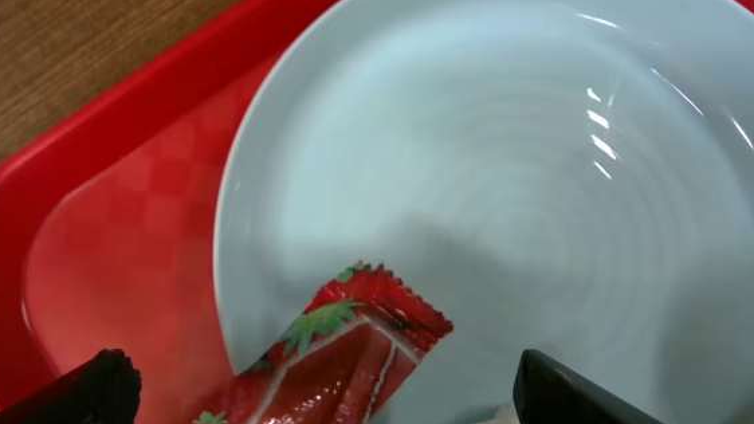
Would pulling the plate near <494, 142> to the left bring it closer to the centre of the photo? yes
Would cropping away the left half of this picture keep the part of the plate near <494, 142> in view? yes
